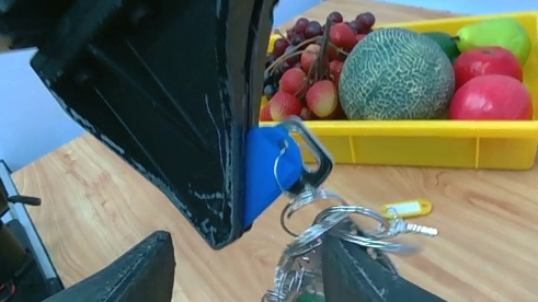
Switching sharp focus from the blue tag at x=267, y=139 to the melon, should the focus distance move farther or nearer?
farther
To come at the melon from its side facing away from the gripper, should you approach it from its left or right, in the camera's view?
right
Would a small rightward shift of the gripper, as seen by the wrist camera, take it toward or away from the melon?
toward
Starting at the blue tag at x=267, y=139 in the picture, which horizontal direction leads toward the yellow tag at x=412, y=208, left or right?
right
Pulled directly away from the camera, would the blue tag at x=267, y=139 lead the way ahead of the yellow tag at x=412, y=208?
no
